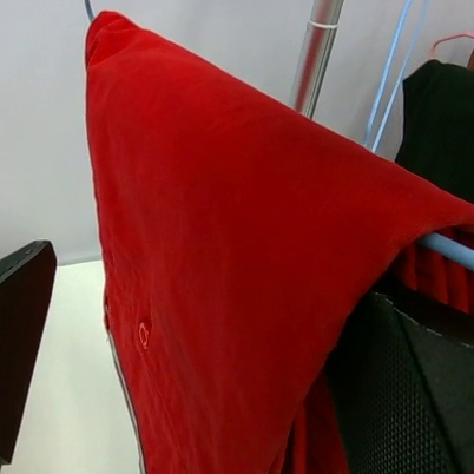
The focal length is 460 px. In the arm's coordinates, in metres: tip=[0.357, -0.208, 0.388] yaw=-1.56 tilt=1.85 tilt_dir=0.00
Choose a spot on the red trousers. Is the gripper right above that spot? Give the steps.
Red trousers: pixel (236, 262)
Spot straight below the gripper: (174, 251)
Gap right in the image: about 0.017 m
Gap up in the image: about -0.024 m
Image right, in the arm's axes = (cos(yaw), sin(yaw)) = (cos(-1.56), sin(-1.56)) = (0.011, -1.000)
Image up, in the arm's axes = (-sin(yaw), cos(yaw)) = (1.000, 0.011)
Move = gap right * image right + gap up * image up = 0.017 * (0.011, -1.000) + (-0.024) * (1.000, 0.011) = (-0.024, -0.017) m
Goal = tip + move = (0.357, -0.208) + (-0.024, -0.017) = (0.333, -0.225) m
Distance to move = sqrt((-0.024)^2 + (-0.017)^2) = 0.029 m
Lined up (within 0.02 m)? 0.029 >= 0.02, so no
